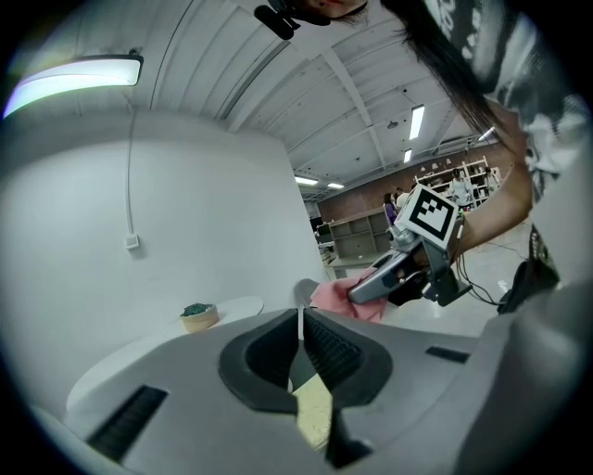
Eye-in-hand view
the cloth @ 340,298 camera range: 0.2 m
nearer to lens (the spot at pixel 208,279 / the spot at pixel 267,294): the spot at pixel 208,279
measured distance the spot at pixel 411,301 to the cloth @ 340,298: 2.1 m
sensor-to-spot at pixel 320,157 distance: 3.1 m
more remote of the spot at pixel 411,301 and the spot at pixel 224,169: the spot at pixel 411,301
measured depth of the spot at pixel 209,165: 1.1 m
